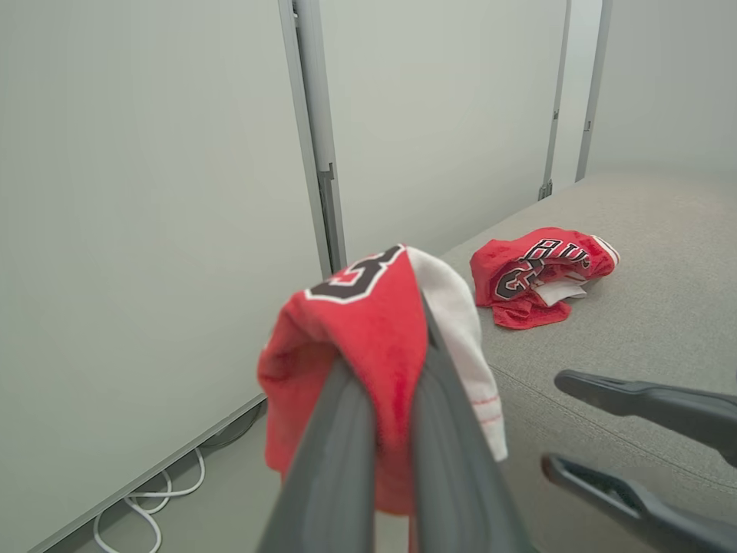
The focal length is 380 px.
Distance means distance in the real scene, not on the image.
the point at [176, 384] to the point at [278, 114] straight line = 49.1 centimeters
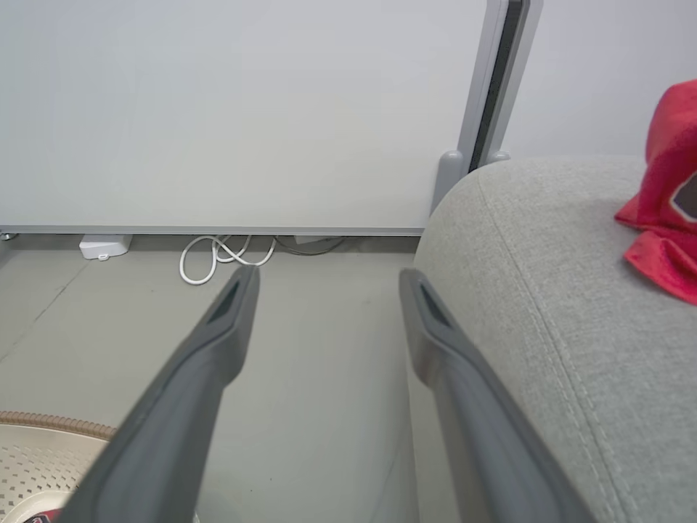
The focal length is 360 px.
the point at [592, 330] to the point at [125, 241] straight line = 84.2 centimeters
